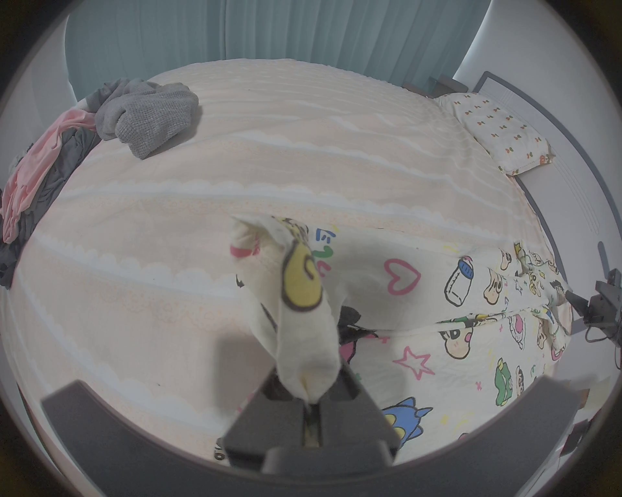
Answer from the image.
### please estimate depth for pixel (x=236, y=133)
That's 15.7 cm.

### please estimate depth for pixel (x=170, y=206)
That's 10.8 cm.

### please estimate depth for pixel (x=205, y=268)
That's 9.3 cm.

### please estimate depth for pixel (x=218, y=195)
That's 11.8 cm.

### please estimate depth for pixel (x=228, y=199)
That's 11.8 cm.

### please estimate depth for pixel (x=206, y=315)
That's 8.1 cm.

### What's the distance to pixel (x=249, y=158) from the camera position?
It's 14.1 cm away.

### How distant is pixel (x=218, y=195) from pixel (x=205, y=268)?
Just about 6.0 cm.

